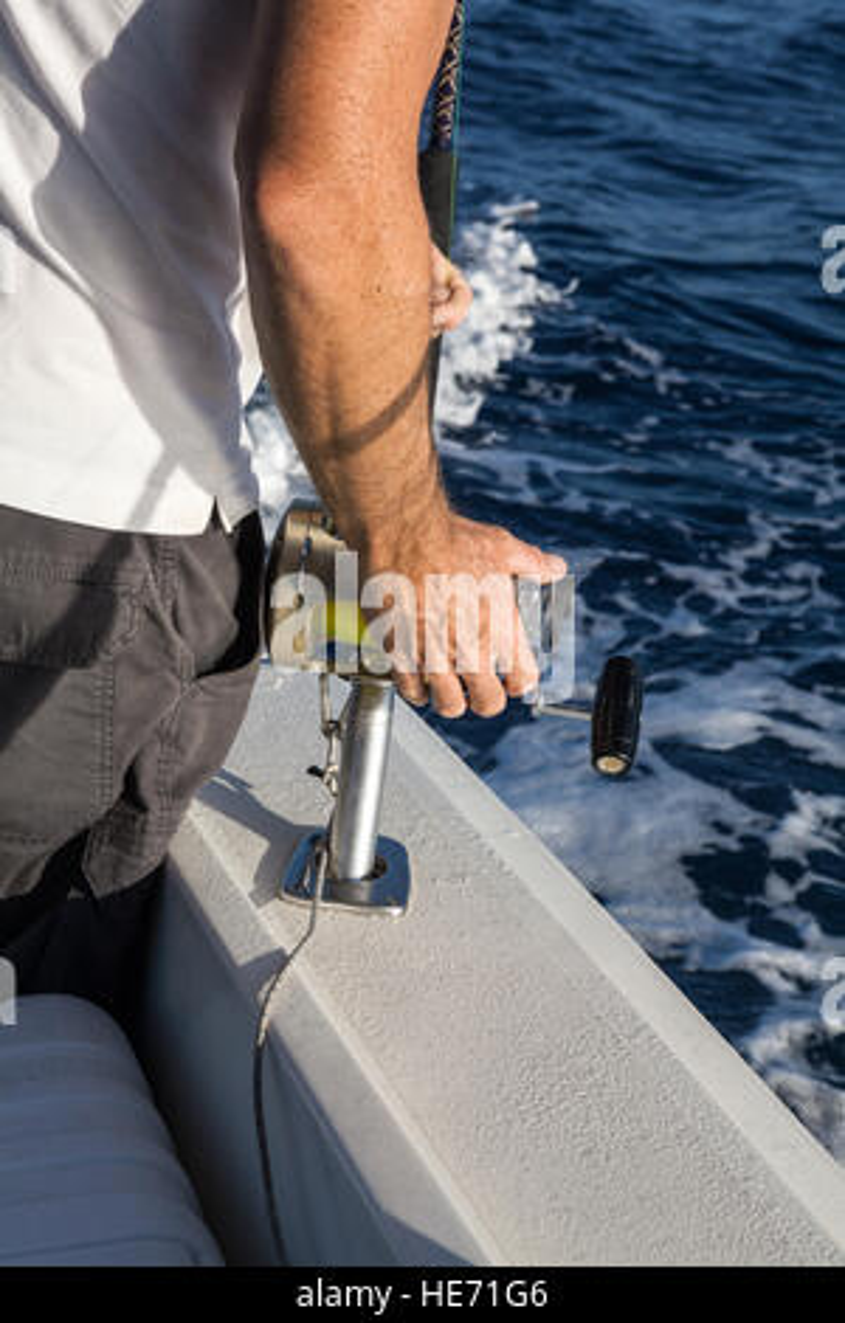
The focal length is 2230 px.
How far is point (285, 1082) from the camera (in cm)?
116.4
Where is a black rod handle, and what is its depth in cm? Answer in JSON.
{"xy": [618, 719], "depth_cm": 115.9}
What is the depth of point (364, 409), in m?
1.112
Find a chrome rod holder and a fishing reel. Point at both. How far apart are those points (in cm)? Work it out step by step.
Chrome rod holder: pixel (356, 817), depth ≈ 126.6 cm
Fishing reel: pixel (370, 707), depth ≈ 123.1 cm
Difference across the image ≈ 6.4 cm
Depth difference = 126.6 − 123.1 = 3.5 cm
Straight-line distance = √(difference across the image² + depth difference²) = √(6.4² + 3.5²) = 7.3 cm
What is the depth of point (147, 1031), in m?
1.376
